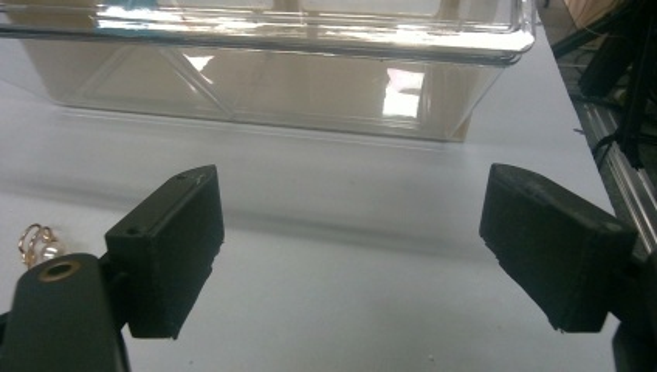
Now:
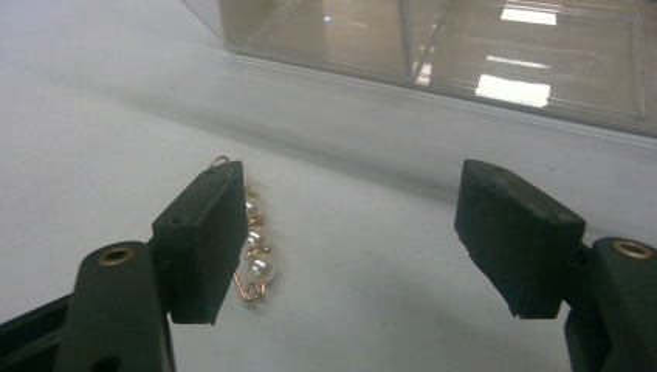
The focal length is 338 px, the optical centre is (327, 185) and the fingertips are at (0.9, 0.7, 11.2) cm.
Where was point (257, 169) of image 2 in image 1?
[80, 229]
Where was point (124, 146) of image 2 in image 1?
out of view
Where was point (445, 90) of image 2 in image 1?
[265, 121]
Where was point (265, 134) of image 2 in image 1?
[90, 190]
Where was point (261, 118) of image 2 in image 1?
[87, 174]
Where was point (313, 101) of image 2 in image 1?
[141, 148]
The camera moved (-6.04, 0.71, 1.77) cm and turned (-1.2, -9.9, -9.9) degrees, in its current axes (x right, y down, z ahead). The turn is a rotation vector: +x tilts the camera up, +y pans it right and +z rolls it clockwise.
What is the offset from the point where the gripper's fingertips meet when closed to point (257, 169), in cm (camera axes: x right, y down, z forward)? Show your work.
In image 1: (80, 229)
Lens distortion: small
Corrected for the turn = (80, 229) rotated by (1.2, 9.9, 9.9) degrees = (158, 184)
Disparity in x = 158 - 257 = -99 px
Pixels from centre = 158 - 327 = -169 px
Depth = (focal length * move right - pixels from centre * move ahead) / disparity = (338 * (-6.04) - (-169) * 1.77) / (-99) = (-2041.52 - (-299.13)) / (-99) = -1742.39 / (-99) = 17.6 cm
Right of the camera = (x - centre x) * depth / focal length = (257 - 327) * 17.6 / 338 = -3.6 cm
Down from the camera = (y - centre y) * depth / focal length = (169 - 185) * 17.6 / 338 = -0.8 cm
Offset = (right, down, depth) - fingertips = (-3.6, -0.8, 17.6) - (0.9, 0.7, 11.2) = (-4.5, -1.5, 6.4) cm
If I closed now, would that point be between the fingertips? no
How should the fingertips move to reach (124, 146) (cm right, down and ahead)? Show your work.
In image 1: out of view, so can't triangulate
Estimated depth ~ 18.8 cm
Right of the camera = (x - centre x) * depth / focal length = (124 - 327) * 18.8 / 338 = -11.3 cm
Down from the camera = (y - centre y) * depth / focal length = (146 - 185) * 18.8 / 338 = -2.2 cm
Offset = (right, down, depth) - fingertips = (-11.3, -2.2, 18.8) - (0.9, 0.7, 11.2) = (-12.2, -2.9, 7.6) cm
If I closed now, would that point be between the fingertips? no
